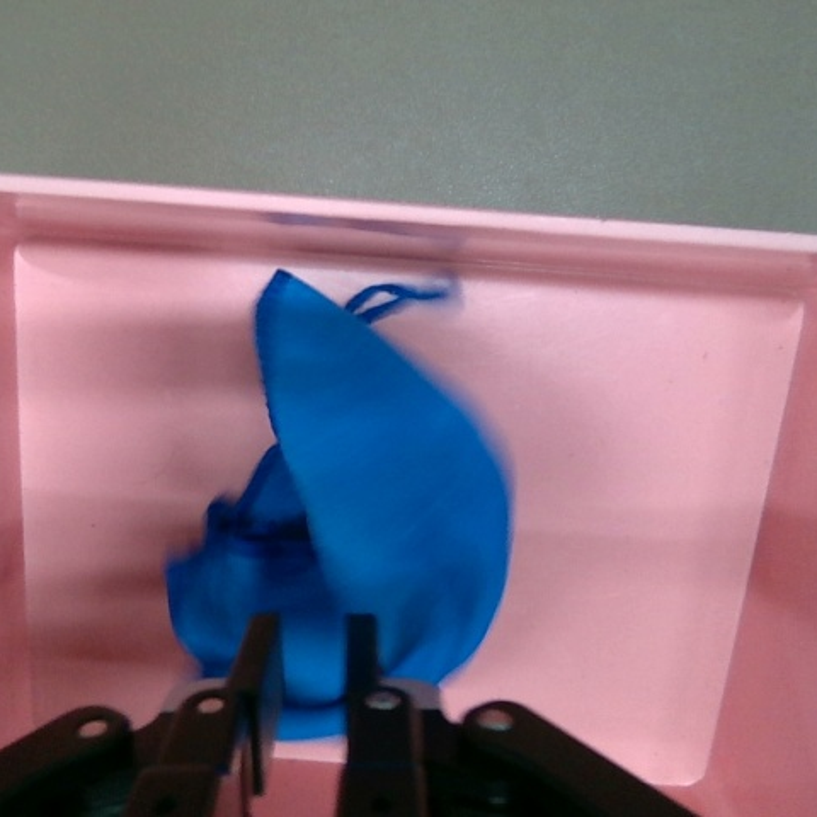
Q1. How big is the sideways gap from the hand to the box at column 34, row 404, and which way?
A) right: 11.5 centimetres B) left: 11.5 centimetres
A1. B

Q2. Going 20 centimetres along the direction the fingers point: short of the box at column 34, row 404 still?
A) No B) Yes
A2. A

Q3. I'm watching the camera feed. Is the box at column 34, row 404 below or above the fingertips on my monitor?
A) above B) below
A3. A

